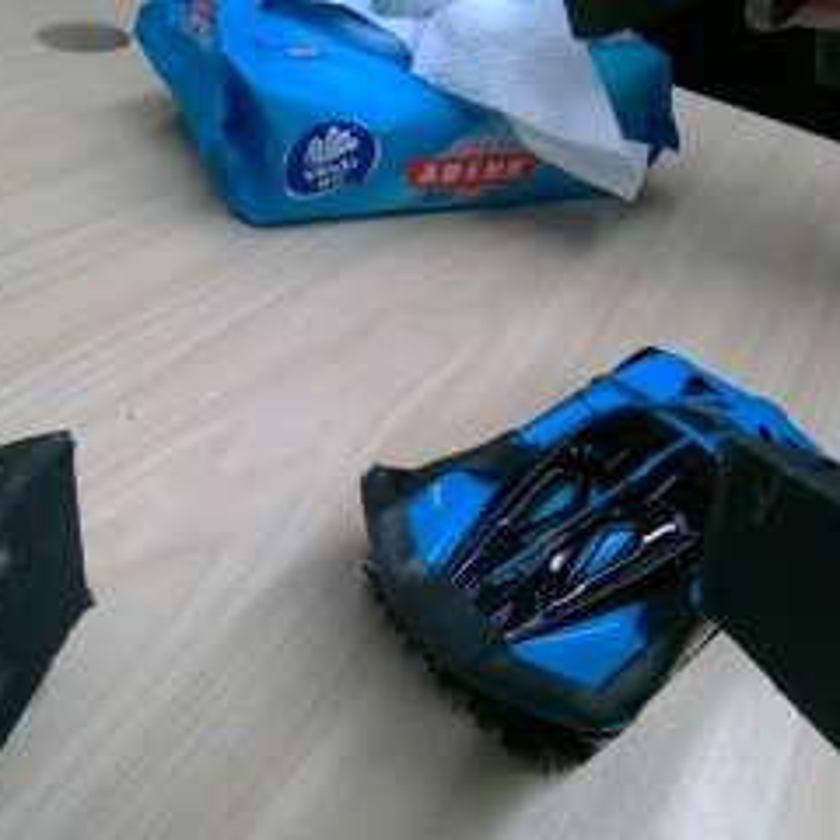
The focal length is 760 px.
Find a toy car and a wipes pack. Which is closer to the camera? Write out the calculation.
Toy car: pixel (530, 568), depth ≈ 15.4 cm
Wipes pack: pixel (365, 113), depth ≈ 26.7 cm
Compare the depths: 15.4 < 26.7
Closer: toy car
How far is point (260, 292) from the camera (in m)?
0.26
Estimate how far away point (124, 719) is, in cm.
15.1
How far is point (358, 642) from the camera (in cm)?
16.9
